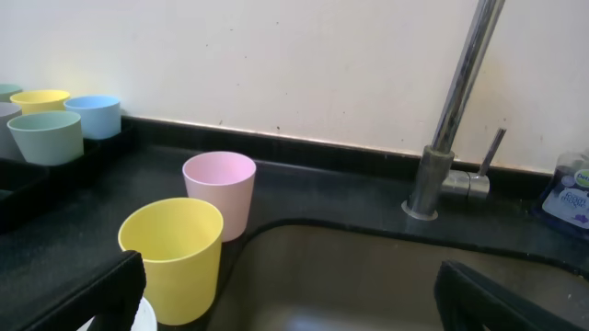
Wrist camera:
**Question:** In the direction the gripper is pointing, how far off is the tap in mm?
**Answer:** Roughly 268mm ahead of the tips.

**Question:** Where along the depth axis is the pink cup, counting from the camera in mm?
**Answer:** I'd say 297mm.

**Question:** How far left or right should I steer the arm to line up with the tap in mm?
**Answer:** About 181mm to the right, I think.

